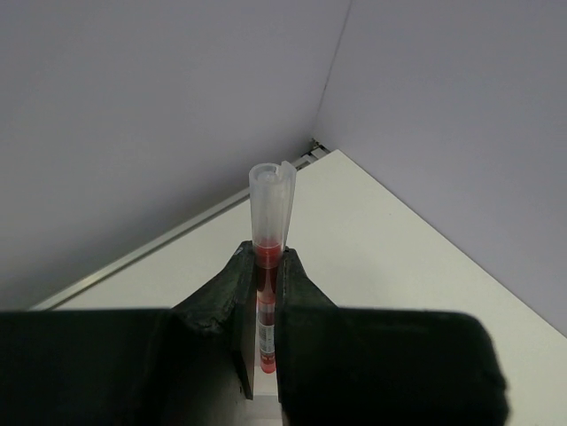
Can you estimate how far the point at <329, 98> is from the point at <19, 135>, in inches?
Roughly 15.7 in
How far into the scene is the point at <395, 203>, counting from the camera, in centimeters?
Roughly 50.9 cm
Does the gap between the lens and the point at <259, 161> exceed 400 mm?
Yes
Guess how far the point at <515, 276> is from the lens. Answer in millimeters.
Roughly 436 mm
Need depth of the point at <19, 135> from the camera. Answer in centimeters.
Roughly 26.4 cm
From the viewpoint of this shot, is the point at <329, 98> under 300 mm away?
No
